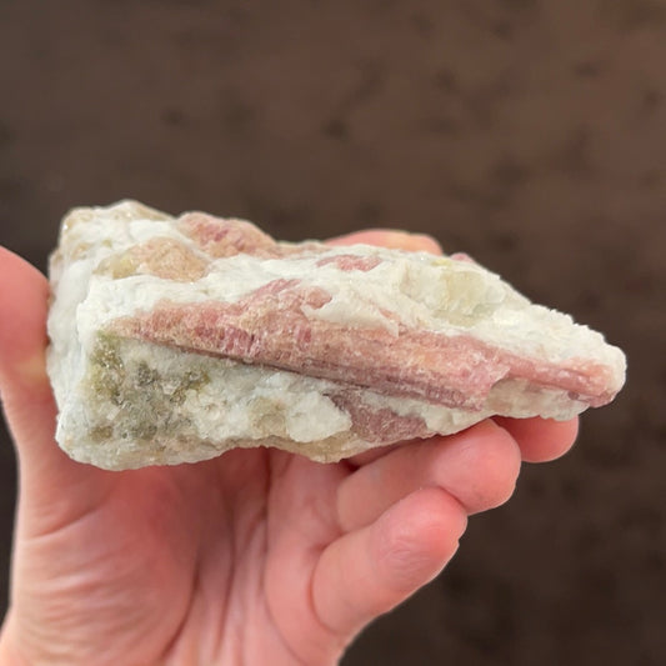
the depth at the mineral specimen located at [289, 341]?
A: 0.914m B: 0.201m C: 0.429m D: 1.948m
Answer: B
Compute the real length of the mineral specimen located at [289, 341].
A: 0.050m B: 0.100m C: 0.025m
Answer: B
